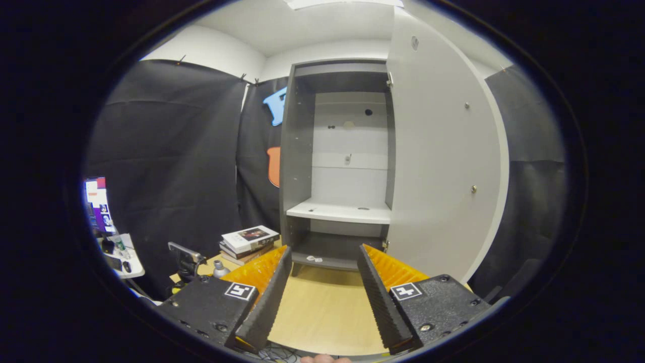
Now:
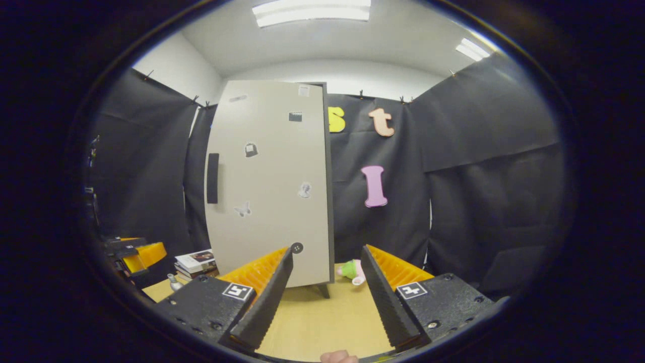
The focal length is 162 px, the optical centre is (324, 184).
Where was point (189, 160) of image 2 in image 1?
[241, 136]
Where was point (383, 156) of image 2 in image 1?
hidden
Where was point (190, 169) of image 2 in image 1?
[243, 145]
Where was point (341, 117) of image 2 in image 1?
hidden
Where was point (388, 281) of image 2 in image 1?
on the gripper
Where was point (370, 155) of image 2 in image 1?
hidden
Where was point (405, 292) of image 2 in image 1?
on the gripper
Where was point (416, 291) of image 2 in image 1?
on the gripper
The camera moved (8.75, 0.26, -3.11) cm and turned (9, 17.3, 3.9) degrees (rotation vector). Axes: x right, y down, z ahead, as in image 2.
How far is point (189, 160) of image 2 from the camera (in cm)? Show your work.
Match in image 1: (241, 136)
Lens distortion: too large to triangulate
Estimated depth ~ 92.1 cm
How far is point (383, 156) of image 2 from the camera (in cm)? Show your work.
Match in image 1: hidden, so can't triangulate
Estimated depth ~ 108.3 cm
